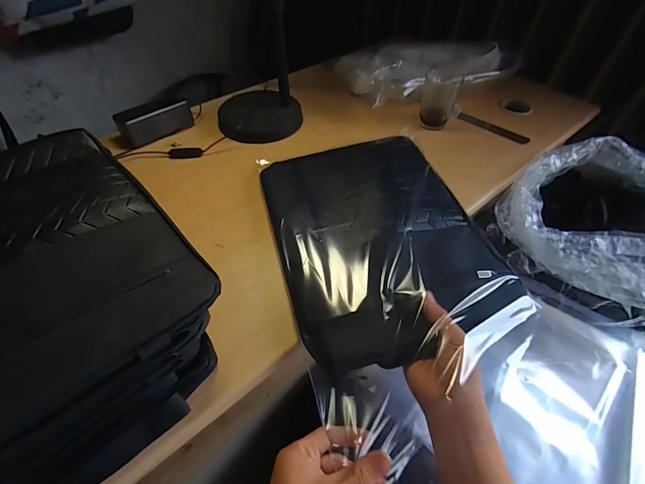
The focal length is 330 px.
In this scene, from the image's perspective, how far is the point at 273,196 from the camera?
1.658ft

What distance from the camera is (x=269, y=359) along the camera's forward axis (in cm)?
36.5

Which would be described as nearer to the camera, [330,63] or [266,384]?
[266,384]

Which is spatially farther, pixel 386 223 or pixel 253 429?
pixel 253 429

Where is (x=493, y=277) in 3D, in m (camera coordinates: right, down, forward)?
(0.203, 0.042, 0.393)

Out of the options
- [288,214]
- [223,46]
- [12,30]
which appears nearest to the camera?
[288,214]

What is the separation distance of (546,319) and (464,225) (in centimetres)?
23.8

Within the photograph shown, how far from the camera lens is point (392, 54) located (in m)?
0.732

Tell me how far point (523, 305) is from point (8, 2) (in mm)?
1119

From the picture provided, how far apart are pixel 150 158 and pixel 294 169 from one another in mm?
260

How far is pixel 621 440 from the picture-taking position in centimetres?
43.2

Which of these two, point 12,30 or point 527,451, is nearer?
point 527,451

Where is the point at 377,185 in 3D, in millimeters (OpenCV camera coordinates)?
(84, -87, 506)

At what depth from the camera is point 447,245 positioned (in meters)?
0.428

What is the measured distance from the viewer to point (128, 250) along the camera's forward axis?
0.318 metres

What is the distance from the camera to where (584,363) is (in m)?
0.497

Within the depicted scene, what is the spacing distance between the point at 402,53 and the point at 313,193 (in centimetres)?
46.2

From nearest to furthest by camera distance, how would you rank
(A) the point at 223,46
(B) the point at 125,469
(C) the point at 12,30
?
(B) the point at 125,469 → (C) the point at 12,30 → (A) the point at 223,46

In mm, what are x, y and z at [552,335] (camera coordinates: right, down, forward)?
(370, 149, 530)

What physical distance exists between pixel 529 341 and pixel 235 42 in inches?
54.60

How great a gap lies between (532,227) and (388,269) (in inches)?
11.33

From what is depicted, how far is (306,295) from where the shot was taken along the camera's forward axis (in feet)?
1.249

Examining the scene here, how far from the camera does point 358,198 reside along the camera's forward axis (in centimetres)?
49.1
